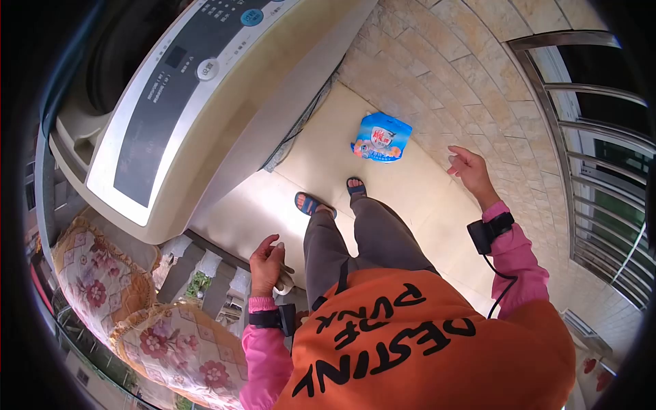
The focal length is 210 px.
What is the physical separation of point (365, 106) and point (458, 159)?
83.1cm

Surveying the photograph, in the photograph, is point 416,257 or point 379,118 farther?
point 379,118

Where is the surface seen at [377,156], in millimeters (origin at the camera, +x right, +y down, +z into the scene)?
(183, -277, 1115)

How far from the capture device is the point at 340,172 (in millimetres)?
1138

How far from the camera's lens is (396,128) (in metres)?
1.080

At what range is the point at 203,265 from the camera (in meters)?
1.079

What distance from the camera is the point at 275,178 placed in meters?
1.109

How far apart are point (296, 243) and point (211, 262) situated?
57.1 cm

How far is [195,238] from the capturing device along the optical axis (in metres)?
1.082

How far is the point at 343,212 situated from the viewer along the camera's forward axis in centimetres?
126.5

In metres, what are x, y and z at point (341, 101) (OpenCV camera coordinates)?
(-0.011, -0.553, 0.999)

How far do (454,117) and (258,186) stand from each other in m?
1.025

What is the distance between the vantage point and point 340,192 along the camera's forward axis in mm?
1192

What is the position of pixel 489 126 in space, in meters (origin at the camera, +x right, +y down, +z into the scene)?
(0.482, -0.268, 0.534)

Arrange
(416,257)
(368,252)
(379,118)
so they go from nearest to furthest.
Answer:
(416,257) < (368,252) < (379,118)

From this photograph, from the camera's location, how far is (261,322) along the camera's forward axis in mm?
341

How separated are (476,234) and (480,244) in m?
0.022

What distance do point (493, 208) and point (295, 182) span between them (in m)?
0.971

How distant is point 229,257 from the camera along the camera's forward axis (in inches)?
44.48

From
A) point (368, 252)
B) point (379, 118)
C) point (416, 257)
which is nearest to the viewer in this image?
point (416, 257)

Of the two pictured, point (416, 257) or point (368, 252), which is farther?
point (368, 252)

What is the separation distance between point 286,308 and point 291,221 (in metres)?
0.843
